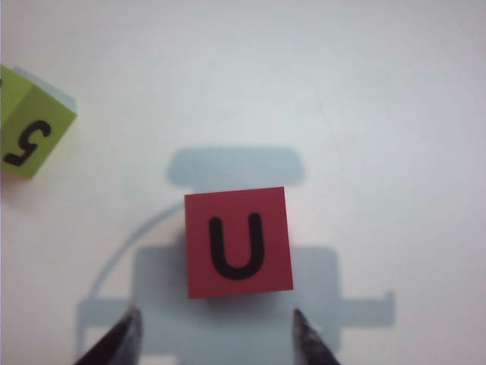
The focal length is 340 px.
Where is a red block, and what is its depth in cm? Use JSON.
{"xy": [237, 235], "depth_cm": 17.1}
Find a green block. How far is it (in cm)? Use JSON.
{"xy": [36, 121], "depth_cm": 20.7}
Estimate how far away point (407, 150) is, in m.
0.231
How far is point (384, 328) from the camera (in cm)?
21.0
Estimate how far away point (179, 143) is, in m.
0.232
